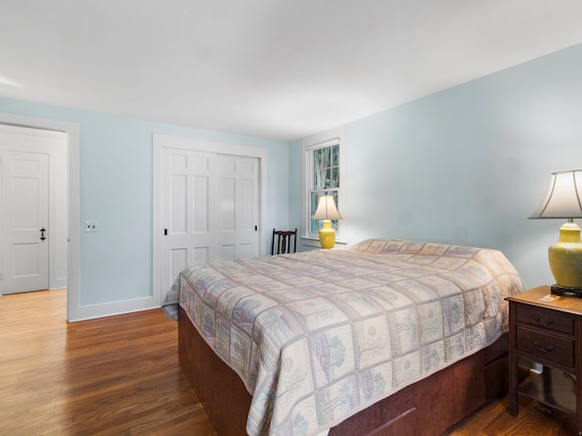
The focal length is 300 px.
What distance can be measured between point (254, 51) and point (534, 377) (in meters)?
2.98

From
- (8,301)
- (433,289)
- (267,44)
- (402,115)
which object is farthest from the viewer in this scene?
(8,301)

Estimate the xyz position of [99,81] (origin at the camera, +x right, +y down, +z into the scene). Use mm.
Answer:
(-1630, -1167, 2562)

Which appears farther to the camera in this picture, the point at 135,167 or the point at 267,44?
the point at 135,167

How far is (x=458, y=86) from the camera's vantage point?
267cm

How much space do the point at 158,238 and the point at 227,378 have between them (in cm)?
274

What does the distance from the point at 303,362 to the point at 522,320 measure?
4.67 ft

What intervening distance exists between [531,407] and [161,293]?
3.68 m

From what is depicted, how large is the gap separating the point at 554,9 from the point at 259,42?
169 cm

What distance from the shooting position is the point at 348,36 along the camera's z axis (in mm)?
1933

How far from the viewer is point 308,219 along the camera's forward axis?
4.48m

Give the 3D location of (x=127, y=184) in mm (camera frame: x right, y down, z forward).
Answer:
(-1947, -401, 3582)

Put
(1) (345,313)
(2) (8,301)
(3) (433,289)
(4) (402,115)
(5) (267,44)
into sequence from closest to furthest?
(1) (345,313) → (3) (433,289) → (5) (267,44) → (4) (402,115) → (2) (8,301)

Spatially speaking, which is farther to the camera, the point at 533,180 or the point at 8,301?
the point at 8,301

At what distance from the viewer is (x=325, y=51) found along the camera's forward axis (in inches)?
83.2

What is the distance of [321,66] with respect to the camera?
233cm

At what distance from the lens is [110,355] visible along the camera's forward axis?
250cm

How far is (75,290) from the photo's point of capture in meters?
3.27

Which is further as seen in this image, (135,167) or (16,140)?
(16,140)

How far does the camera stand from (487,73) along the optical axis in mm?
2449

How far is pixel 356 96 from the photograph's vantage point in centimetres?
293

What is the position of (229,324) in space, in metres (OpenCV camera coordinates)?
(-0.28, 0.49, 1.39)

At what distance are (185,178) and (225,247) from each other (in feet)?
3.66
